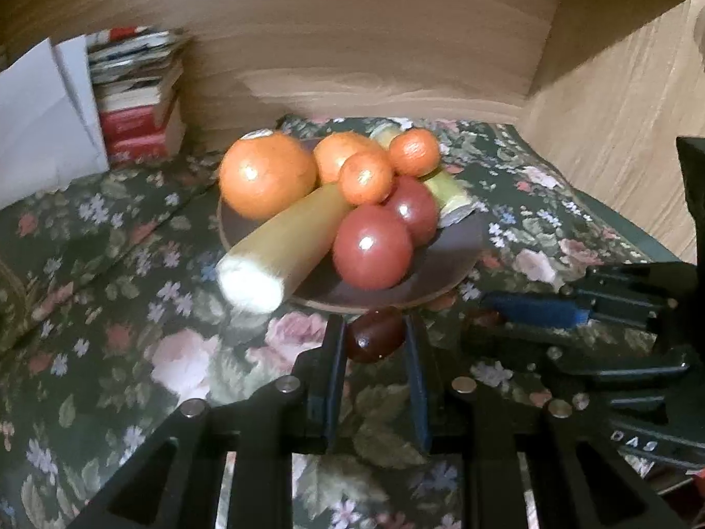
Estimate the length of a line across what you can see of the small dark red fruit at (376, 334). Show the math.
Actual size ≈ 1.9 cm
Endpoints: (376, 311), (376, 362)
Size in pixels = 362 - 311 = 51 px
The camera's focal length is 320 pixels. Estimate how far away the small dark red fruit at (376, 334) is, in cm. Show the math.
Depth = focal length · actual size / size in pixels = 320 · 1.9 / 51 = 11.9 cm
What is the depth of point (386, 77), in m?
0.37
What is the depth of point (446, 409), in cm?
7.2
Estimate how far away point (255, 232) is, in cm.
14.7
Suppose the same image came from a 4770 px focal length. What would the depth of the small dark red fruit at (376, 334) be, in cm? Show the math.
Depth = focal length · actual size / size in pixels = 4770 · 1.9 / 51 = 177.7 cm
